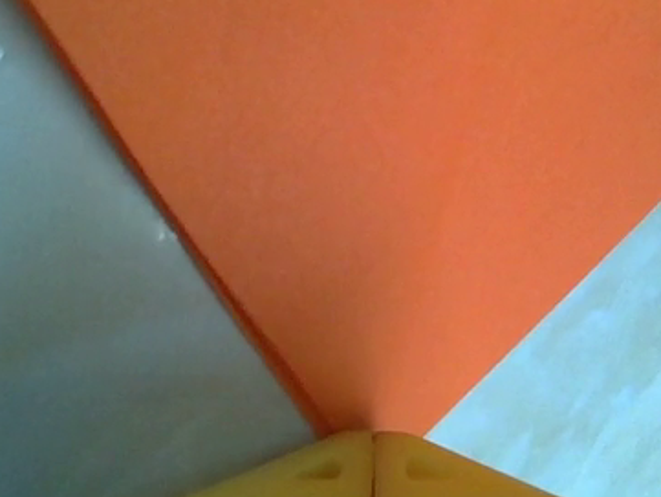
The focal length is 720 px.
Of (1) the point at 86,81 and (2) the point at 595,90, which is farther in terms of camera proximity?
(2) the point at 595,90

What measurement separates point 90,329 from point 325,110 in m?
0.03

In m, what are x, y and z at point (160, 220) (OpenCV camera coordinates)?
(-0.016, -0.003, 0.071)

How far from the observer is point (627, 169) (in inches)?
4.25

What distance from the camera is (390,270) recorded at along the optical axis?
3.48 inches

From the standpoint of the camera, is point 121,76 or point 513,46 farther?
point 513,46

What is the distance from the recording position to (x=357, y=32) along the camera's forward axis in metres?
0.08

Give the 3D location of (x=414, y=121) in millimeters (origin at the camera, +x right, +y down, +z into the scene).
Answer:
(10, -15, 84)

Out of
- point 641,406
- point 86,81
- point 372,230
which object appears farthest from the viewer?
point 641,406

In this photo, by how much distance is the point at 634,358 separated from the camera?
0.12 m

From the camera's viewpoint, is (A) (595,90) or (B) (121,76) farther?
(A) (595,90)

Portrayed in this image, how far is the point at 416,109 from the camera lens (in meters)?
0.08

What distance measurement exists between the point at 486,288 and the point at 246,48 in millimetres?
48

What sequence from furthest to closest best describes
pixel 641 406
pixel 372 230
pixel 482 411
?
pixel 641 406, pixel 482 411, pixel 372 230

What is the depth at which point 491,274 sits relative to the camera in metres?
0.10

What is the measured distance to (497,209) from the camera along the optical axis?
0.10 m

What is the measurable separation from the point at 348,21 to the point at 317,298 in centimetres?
3.1

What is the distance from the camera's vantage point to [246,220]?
0.08 metres

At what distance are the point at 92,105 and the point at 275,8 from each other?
2.0 centimetres

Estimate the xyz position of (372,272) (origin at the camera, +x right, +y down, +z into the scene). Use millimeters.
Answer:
(5, 3, 87)

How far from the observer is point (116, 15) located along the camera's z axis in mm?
63
